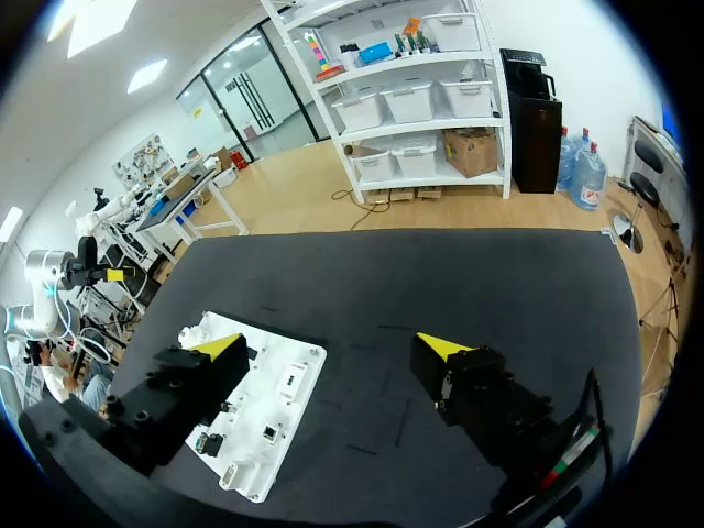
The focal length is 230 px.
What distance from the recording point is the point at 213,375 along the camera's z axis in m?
0.07

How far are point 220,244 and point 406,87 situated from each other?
1.26 metres

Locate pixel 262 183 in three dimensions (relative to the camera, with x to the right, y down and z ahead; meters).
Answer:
(-0.997, -0.961, 2.785)

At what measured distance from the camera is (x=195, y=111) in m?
2.79

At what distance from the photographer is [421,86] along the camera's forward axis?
96.2 cm

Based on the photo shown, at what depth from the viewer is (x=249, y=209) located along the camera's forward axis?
2.37 meters

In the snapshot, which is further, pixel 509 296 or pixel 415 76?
pixel 415 76

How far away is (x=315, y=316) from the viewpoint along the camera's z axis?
13.28 inches

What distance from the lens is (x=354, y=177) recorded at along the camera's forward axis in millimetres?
1592

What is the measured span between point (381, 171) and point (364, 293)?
1.37m

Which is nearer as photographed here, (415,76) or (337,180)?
(415,76)

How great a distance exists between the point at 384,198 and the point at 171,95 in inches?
160.42

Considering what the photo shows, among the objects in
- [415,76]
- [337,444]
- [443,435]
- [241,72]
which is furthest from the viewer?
[241,72]

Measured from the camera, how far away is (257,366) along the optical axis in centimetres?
30.1

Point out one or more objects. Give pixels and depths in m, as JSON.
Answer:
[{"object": "board", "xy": [298, 369], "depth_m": 0.258}]

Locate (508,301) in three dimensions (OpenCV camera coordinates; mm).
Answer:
(212, 56, 232)

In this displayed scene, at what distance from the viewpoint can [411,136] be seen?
1.38 metres

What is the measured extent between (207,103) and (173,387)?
13.897 feet
